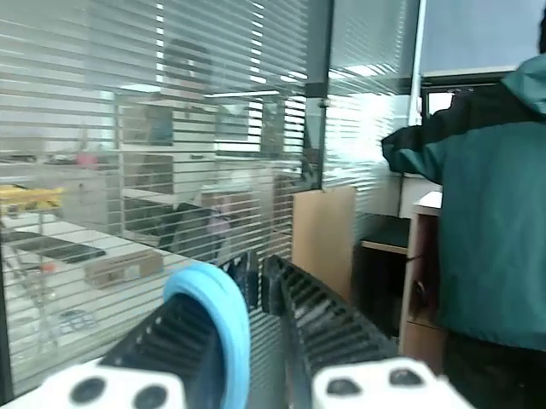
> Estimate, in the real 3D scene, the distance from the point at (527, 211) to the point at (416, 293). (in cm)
54.6 cm
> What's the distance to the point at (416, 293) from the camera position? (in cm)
125.9 cm
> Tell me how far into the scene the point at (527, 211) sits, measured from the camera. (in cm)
79.3 cm
